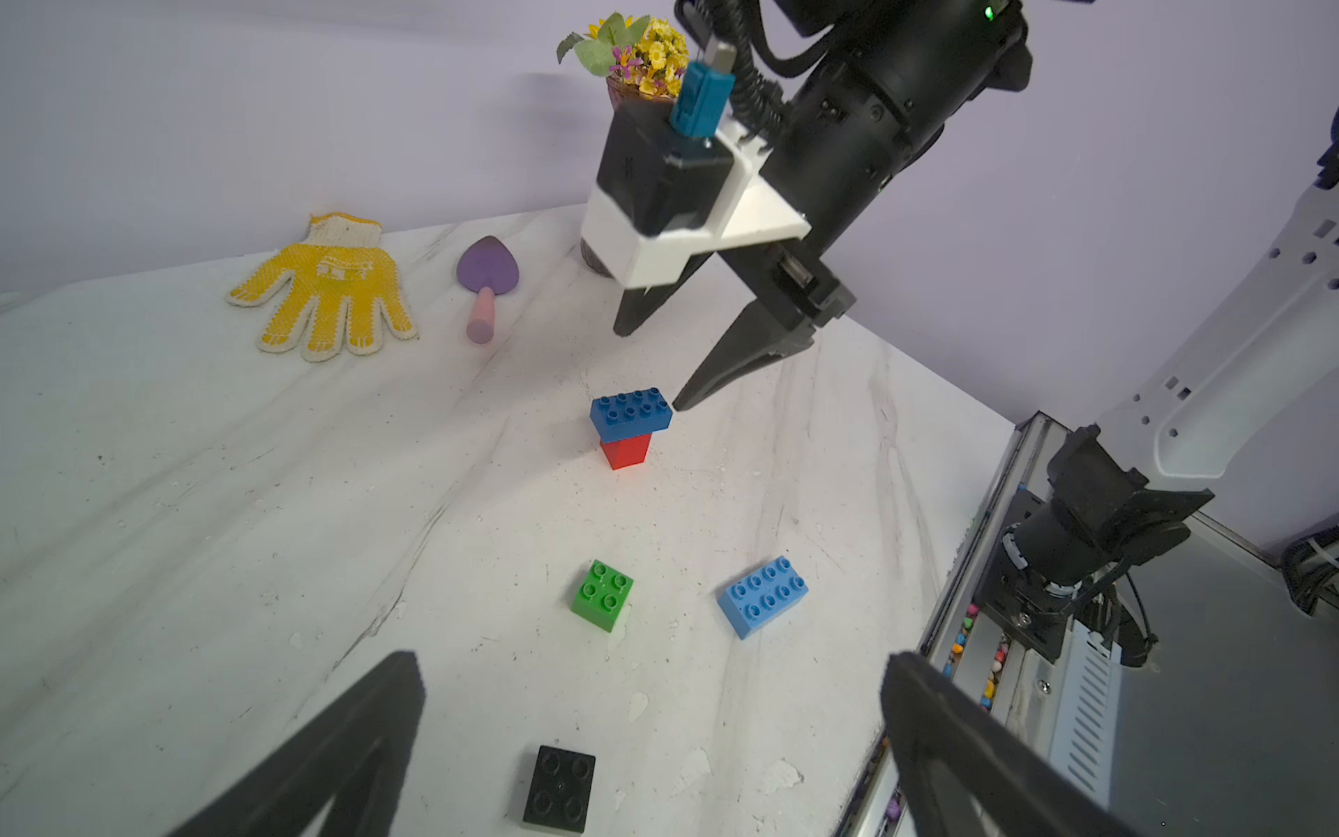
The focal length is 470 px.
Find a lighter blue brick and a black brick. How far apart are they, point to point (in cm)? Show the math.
Lighter blue brick: at (761, 595), depth ≈ 35.4 cm
Black brick: at (559, 789), depth ≈ 24.7 cm
Gap across the image ≈ 14.0 cm
Depth gap = 35.4 - 24.7 = 10.7 cm
Straight-line distance = √(gap across the image² + depth gap²) = √(14.0² + 10.7²) = 17.6 cm
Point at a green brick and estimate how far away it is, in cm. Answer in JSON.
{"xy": [602, 595], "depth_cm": 32.5}
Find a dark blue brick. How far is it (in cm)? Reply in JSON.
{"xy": [630, 414], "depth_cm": 39.2}
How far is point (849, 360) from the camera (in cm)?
66.6
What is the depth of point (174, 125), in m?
0.433
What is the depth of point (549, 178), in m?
0.746
